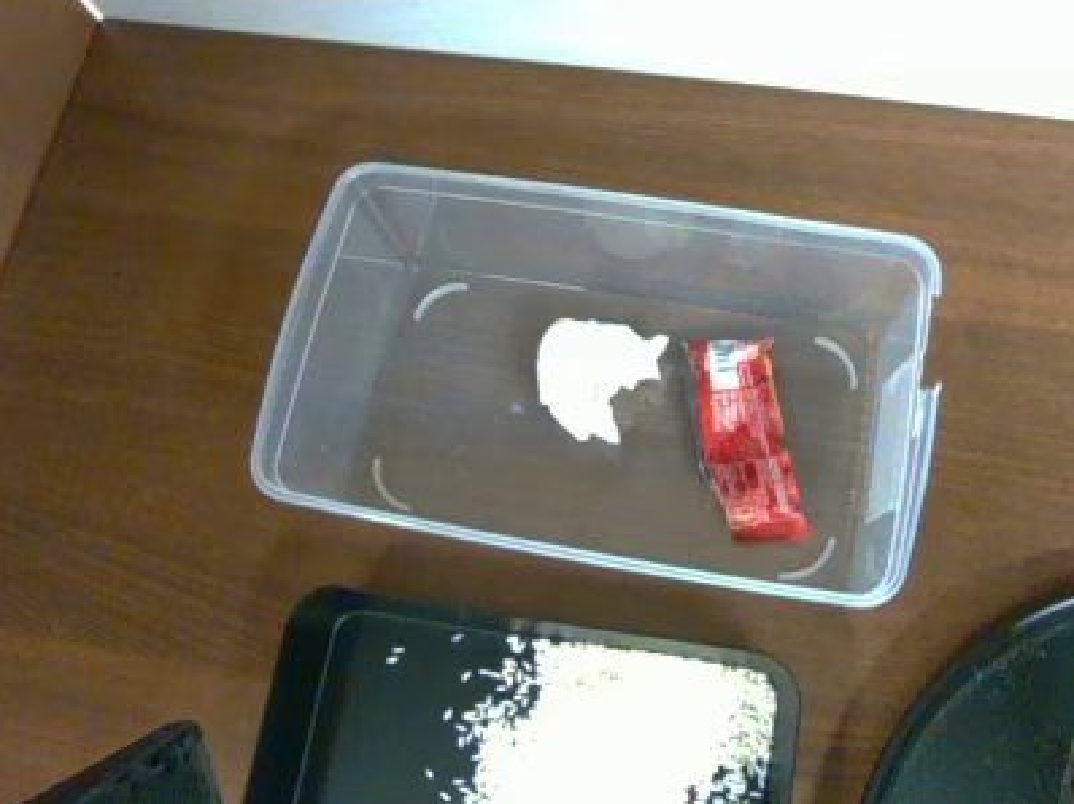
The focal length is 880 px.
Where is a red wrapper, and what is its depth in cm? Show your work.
Location: (743, 451)
Edge pixels: (723, 340), (763, 541)
Size in pixels = √((763 − 723)² + (541 − 340)²) = 205 px
Physical size ≈ 11.8 cm
Distance = focal length × physical size / size in pixels = 880 × 11.8 / 205 = 50.7 cm
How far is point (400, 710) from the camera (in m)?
0.482
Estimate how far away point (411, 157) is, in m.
0.583
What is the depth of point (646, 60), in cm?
57.8
